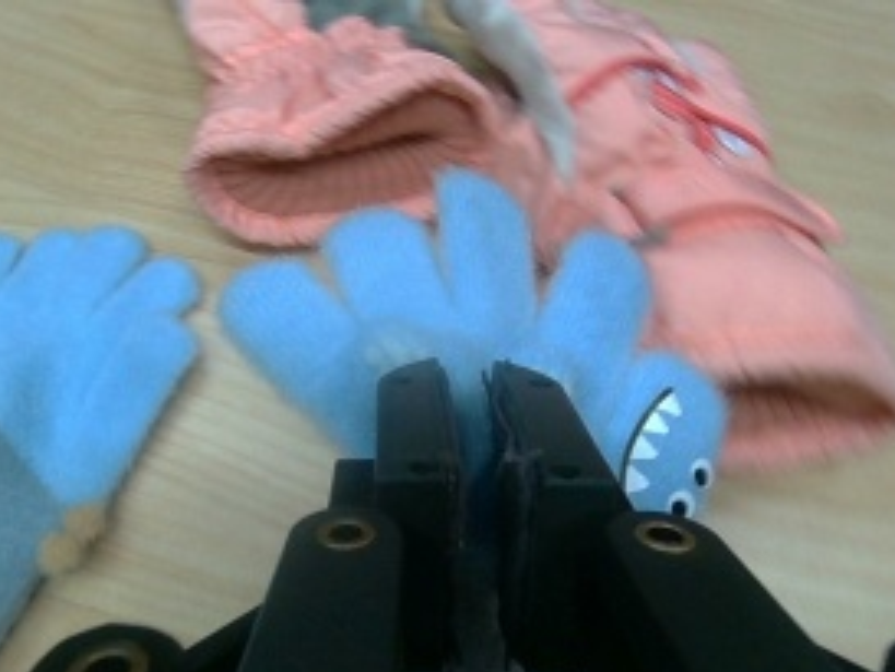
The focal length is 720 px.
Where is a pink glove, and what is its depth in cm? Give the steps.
Location: (342, 109)
Edge pixels: (201, 122), (490, 122)
Span in pixels = 490 − 201 = 289 px
Actual span ≈ 8.7 cm
Depth = focal length × actual span / span in pixels = 720 × 8.7 / 289 = 21.7 cm
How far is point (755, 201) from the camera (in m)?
0.179
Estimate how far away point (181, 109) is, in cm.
27.3
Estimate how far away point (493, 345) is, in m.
0.099
